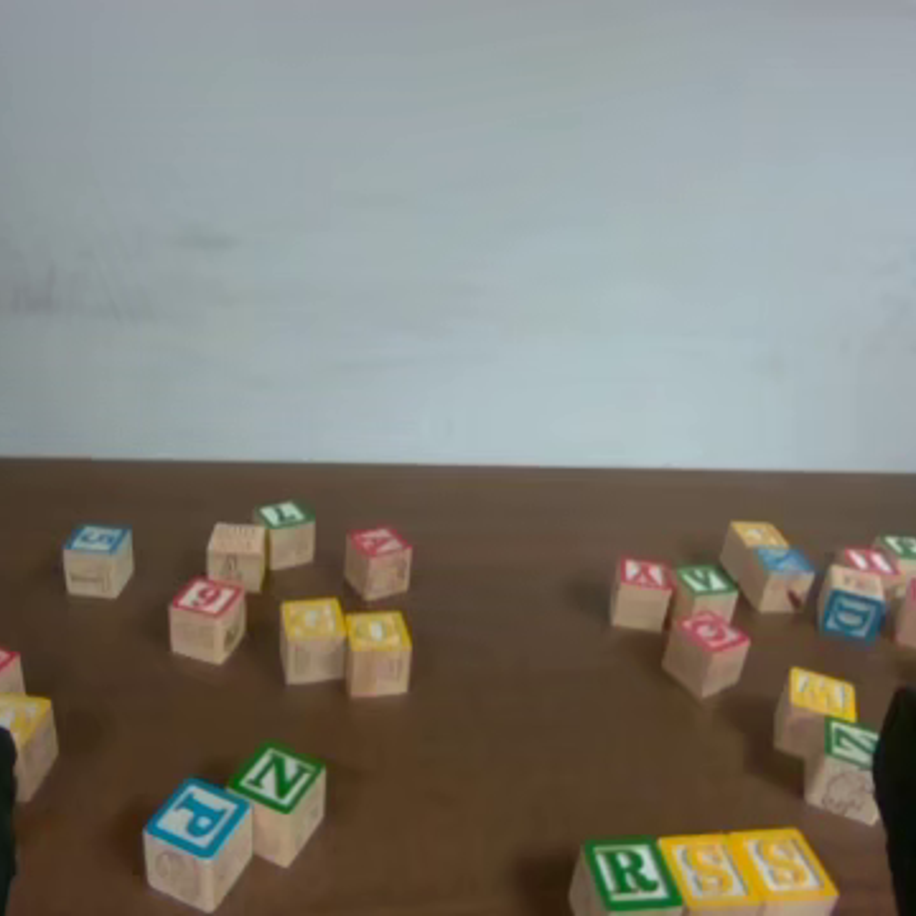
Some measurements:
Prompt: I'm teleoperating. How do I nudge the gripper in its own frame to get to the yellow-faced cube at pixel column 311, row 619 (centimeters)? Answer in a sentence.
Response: Shift 5.4 cm to the left, 18.9 cm down and 27.6 cm forward.

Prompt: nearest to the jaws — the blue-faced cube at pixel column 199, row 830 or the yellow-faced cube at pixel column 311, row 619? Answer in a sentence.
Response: Closest is the blue-faced cube.

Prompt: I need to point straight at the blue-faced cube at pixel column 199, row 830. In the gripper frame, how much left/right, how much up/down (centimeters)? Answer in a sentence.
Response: The in-plane displacement from the gripper axis to the blue-faced cube at pixel column 199, row 830 amounts to 8.0 cm to the left and 18.6 cm down.

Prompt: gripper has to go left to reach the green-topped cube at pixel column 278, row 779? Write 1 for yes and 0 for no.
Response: 1

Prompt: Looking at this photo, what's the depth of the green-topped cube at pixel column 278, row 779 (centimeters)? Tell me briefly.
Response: Roughly 33.0 cm from the viewpoint.

